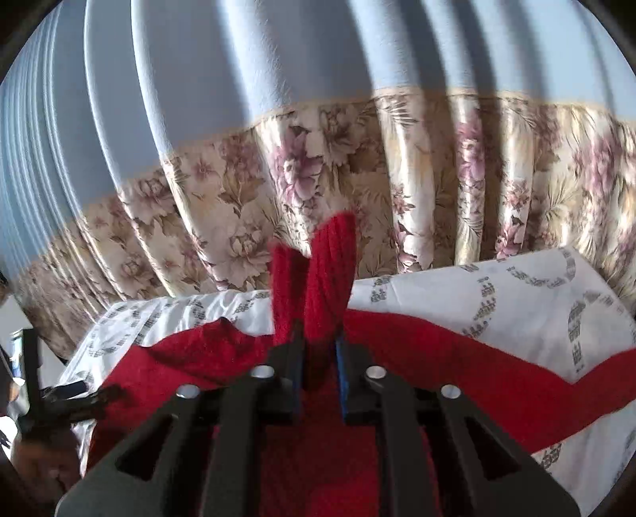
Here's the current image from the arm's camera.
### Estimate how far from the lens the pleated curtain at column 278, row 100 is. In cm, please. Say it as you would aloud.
Thirty centimetres.

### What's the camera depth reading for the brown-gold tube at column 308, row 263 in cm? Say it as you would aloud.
Not in this picture.

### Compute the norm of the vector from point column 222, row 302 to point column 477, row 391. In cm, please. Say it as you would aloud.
Thirty-six centimetres.

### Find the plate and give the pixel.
No plate in view.

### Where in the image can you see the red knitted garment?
column 457, row 358

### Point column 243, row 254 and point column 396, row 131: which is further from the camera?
Point column 243, row 254.

